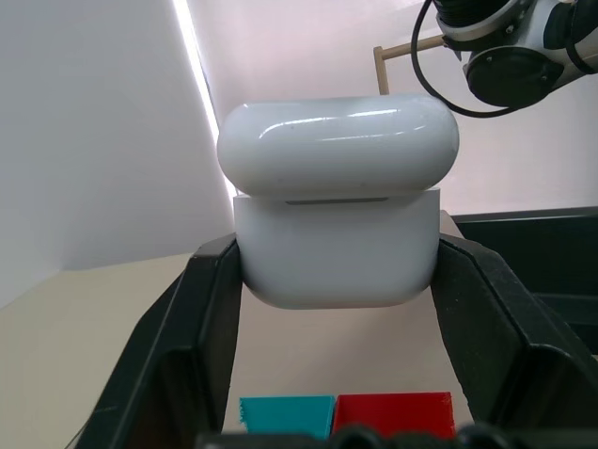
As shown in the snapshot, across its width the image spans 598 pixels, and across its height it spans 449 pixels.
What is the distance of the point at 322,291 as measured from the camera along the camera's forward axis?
0.09 metres

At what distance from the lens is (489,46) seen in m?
0.29

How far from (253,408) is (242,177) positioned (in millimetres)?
226

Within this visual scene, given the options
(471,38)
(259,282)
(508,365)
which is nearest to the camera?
(508,365)

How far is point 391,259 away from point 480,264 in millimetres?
19

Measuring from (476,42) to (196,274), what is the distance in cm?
30.7

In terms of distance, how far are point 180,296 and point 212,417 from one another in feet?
0.07

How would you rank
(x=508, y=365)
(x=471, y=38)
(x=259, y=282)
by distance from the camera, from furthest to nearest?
(x=471, y=38) → (x=259, y=282) → (x=508, y=365)

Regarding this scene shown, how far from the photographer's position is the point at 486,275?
70 millimetres

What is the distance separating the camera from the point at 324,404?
0.24 meters

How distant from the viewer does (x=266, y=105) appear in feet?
0.25

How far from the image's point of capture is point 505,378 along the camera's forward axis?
6.1cm

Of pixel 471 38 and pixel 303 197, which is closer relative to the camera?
pixel 303 197

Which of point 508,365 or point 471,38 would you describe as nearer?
point 508,365

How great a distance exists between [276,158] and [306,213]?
0.65 inches

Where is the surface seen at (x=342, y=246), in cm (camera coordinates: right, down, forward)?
(1.0, 0.5, 8.5)

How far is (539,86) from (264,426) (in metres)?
0.33

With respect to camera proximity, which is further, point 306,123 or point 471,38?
point 471,38

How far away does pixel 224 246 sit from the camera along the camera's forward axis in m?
0.09

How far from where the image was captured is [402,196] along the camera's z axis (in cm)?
8.1

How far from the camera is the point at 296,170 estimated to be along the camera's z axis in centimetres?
7.3

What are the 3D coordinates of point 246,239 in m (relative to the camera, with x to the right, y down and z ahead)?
(-0.012, 0.004, 0.088)

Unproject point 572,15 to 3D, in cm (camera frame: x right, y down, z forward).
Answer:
(19.6, -15.0, 26.3)
